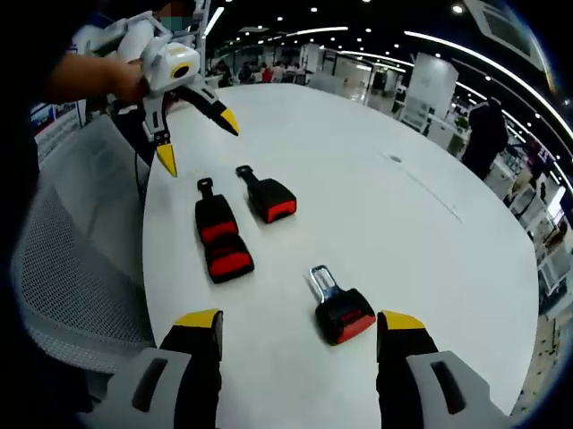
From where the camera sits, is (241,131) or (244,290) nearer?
(244,290)

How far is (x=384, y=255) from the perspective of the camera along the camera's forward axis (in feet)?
0.805

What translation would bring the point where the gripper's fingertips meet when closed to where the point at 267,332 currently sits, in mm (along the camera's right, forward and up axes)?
(-29, 42, -51)

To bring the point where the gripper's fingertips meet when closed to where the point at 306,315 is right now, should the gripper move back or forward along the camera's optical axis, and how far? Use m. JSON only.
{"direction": "forward", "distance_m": 0.059}

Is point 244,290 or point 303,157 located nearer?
point 244,290

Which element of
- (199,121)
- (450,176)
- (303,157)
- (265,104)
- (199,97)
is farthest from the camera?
(265,104)

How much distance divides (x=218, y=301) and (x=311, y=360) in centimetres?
11.6

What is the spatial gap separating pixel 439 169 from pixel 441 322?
0.554 meters

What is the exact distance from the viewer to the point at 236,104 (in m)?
0.786

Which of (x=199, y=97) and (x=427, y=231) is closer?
(x=199, y=97)

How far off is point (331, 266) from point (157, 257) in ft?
0.762

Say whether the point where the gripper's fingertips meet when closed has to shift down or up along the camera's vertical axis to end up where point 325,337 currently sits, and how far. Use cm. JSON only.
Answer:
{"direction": "down", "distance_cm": 5.8}

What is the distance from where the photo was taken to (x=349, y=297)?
17.5cm

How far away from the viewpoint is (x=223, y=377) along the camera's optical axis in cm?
12.8

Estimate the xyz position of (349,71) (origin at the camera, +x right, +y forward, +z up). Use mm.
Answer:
(1607, 3928, 4233)

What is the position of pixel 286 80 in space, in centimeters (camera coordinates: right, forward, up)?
(-14.4, 408.0, 376.7)

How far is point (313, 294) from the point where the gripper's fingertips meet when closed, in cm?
8.1

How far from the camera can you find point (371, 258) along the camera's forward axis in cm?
24.0

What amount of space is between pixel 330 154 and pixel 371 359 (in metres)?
0.424

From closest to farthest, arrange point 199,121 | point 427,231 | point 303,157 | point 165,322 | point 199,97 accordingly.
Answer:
point 165,322 → point 199,97 → point 427,231 → point 303,157 → point 199,121

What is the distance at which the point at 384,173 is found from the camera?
403 mm

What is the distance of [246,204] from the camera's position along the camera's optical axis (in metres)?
0.290

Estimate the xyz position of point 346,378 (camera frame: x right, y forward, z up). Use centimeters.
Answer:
(5.4, 13.6, -15.7)

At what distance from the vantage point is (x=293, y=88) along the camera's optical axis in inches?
51.10

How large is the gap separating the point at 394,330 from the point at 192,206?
303 millimetres

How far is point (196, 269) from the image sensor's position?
8.12 inches

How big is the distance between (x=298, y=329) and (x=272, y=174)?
272mm
